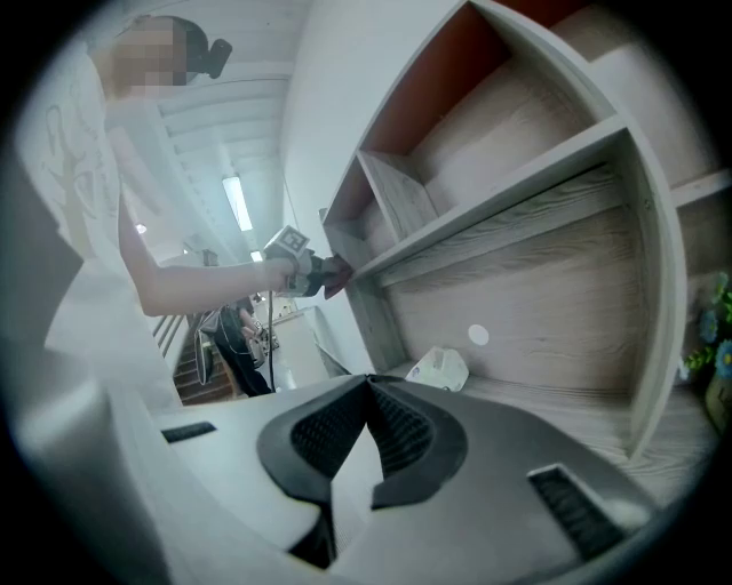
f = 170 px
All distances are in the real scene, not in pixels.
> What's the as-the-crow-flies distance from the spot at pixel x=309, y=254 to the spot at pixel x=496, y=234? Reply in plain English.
Roughly 382 millimeters.
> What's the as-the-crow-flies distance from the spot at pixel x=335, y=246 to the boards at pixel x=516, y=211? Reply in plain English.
Roughly 497 millimeters.
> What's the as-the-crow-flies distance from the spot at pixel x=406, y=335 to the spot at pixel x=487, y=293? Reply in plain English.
Roughly 318 millimeters.
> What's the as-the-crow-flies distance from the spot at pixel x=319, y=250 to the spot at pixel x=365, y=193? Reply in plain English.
Roughly 787 millimeters.
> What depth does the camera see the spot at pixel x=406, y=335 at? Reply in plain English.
556 millimeters, roughly.
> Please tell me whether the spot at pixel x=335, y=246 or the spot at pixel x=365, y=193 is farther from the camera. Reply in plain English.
The spot at pixel x=335, y=246, I'd say.
